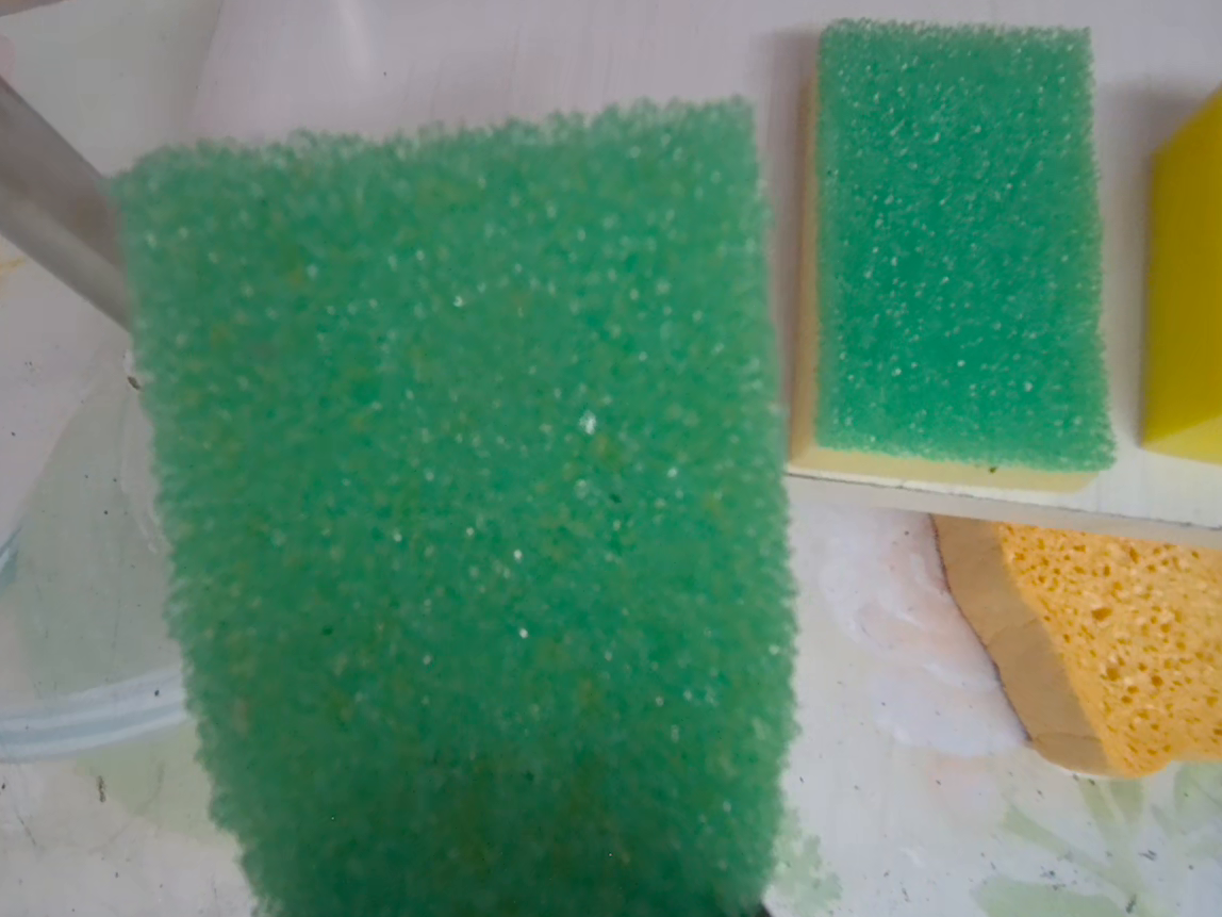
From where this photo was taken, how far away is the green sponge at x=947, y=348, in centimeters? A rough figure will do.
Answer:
Somewhere near 17 cm.
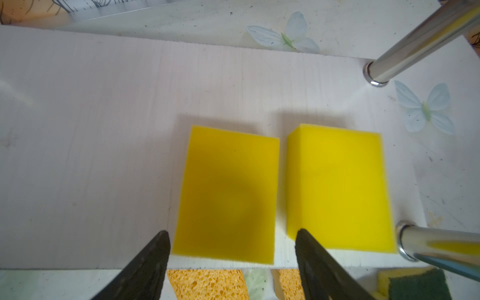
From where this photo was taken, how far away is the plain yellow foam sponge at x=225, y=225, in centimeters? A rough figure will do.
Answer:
Somewhere near 12 cm.
